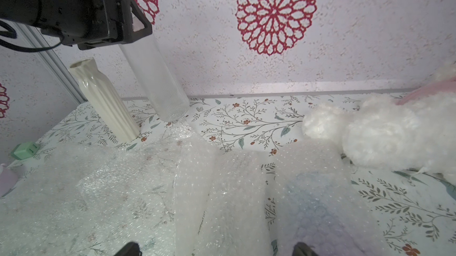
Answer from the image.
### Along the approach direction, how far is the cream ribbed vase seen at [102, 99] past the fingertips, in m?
Roughly 0.321 m ahead of the tips.

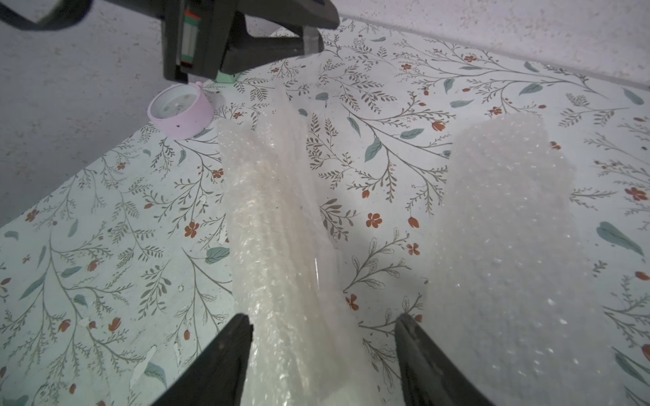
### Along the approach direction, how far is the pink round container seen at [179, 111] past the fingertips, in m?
Roughly 0.303 m ahead of the tips.

